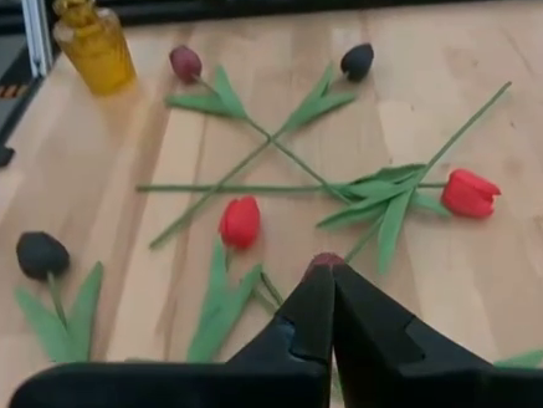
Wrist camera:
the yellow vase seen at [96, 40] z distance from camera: 46.5 centimeters
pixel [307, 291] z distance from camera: 8.4 centimeters
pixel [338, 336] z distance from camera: 8.9 centimeters
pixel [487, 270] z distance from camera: 30.6 centimeters
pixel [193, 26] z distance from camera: 59.3 centimeters
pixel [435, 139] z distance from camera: 39.9 centimeters
